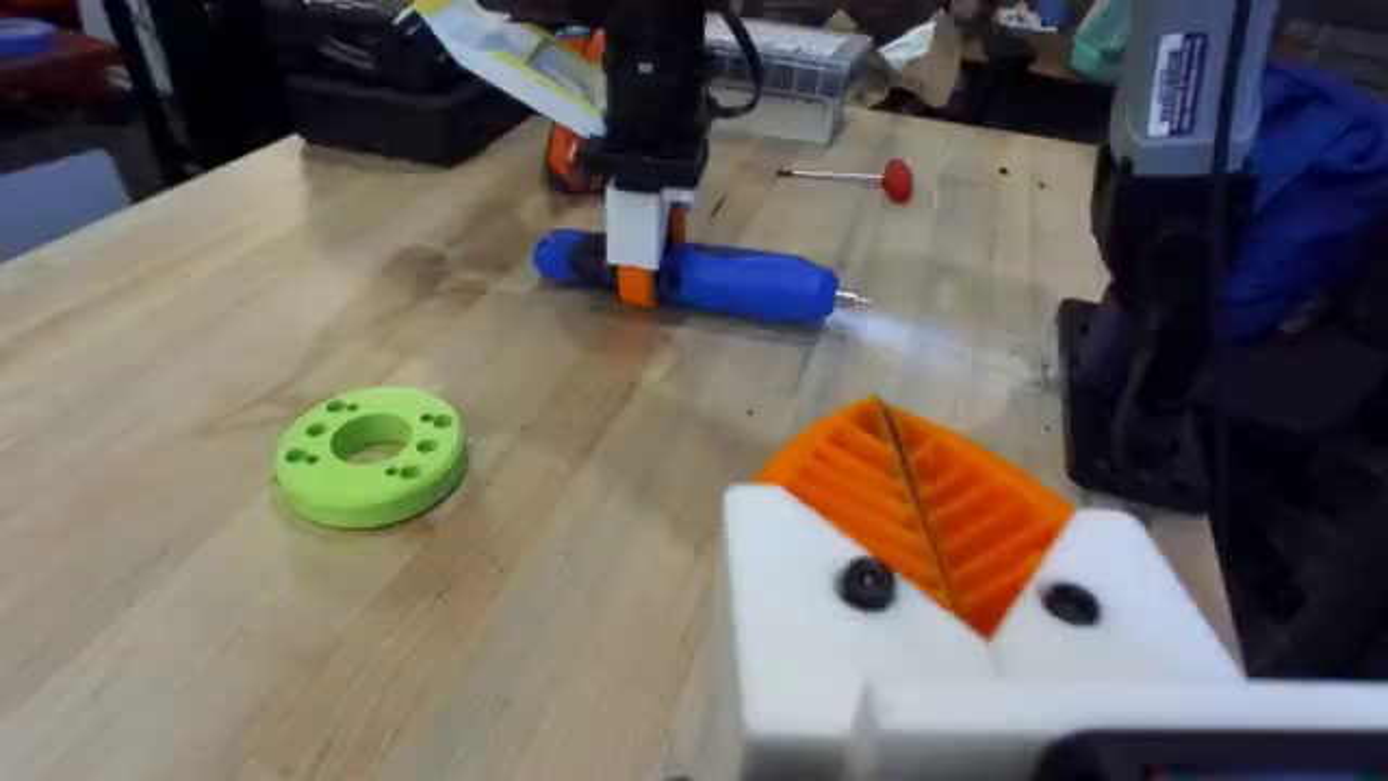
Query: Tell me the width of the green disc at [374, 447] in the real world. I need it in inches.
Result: 3.4 in
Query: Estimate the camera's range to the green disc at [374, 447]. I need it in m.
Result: 0.410 m.
